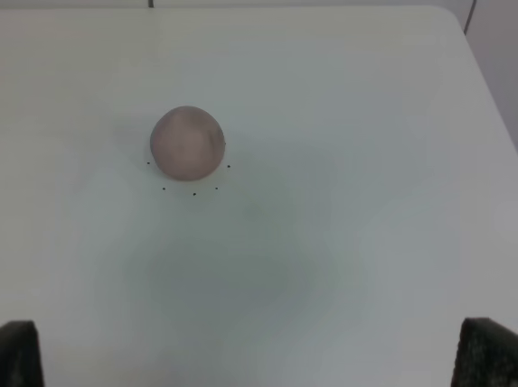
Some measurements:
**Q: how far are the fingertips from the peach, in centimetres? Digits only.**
35

